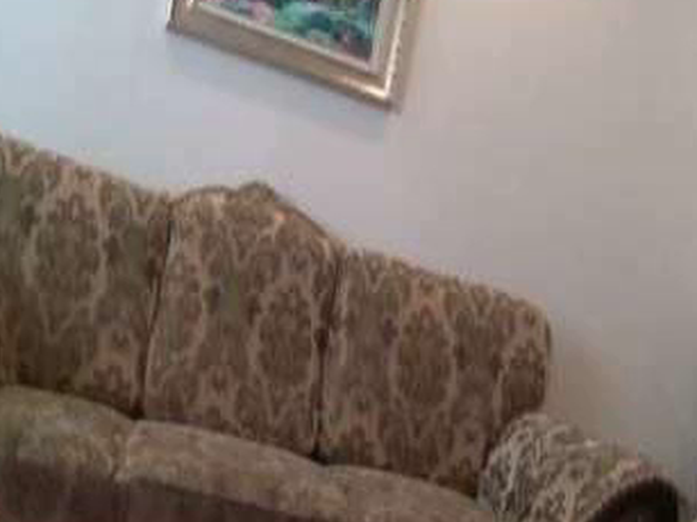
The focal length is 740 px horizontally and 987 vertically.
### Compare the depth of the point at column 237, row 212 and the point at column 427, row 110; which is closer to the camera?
The point at column 237, row 212 and the point at column 427, row 110 differ in depth, and the closer of them is the point at column 237, row 212.

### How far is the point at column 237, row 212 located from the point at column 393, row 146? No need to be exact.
The point at column 237, row 212 and the point at column 393, row 146 are 0.7 metres apart.

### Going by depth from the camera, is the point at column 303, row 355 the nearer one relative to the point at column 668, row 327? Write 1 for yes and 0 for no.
1

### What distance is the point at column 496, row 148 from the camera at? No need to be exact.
The estimated depth of the point at column 496, row 148 from the camera is 2.8 metres.

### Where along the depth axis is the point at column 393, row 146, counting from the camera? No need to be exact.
In this image, the depth of the point at column 393, row 146 is roughly 2.7 metres.

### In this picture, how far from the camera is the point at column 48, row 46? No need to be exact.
Relative to the camera, the point at column 48, row 46 sits at a depth of 2.4 metres.

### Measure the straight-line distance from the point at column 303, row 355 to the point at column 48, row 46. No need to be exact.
The straight-line distance between the point at column 303, row 355 and the point at column 48, row 46 is 1.1 metres.

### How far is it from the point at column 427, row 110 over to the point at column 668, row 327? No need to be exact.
Measured point to point, the point at column 427, row 110 and the point at column 668, row 327 are 1.2 metres apart.

